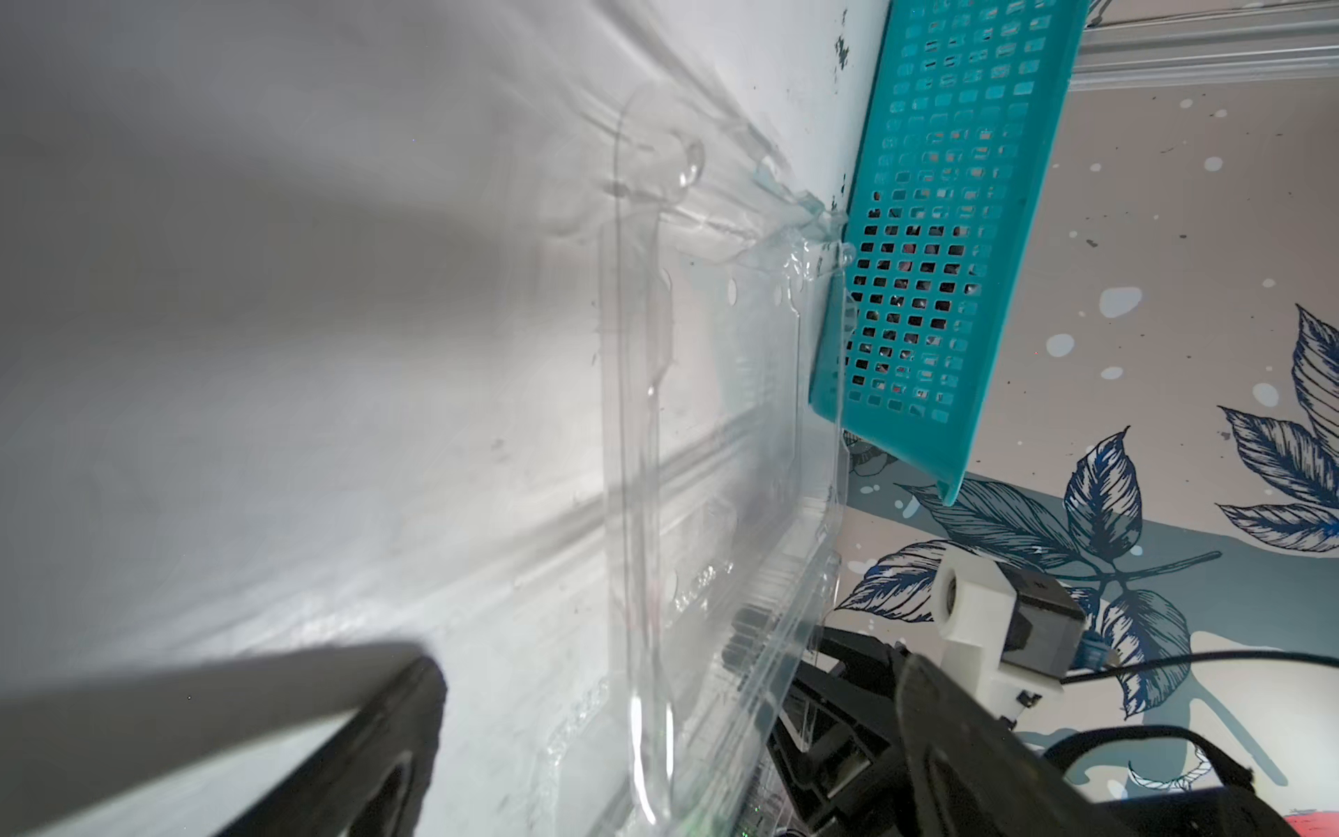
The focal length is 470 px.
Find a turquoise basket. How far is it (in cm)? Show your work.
Position in the image: (978, 59)
Endpoints: (849, 209), (1022, 253)
Span in the image = sqrt((1022 - 849)^2 + (253 - 209)^2) = 179 px
Physical span: about 10.8 cm
Depth = focal length * physical span / span in the image = 470 * 10.8 / 179 = 28.4 cm
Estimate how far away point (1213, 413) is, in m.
0.450
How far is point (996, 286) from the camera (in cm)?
27.3
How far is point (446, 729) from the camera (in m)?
0.103
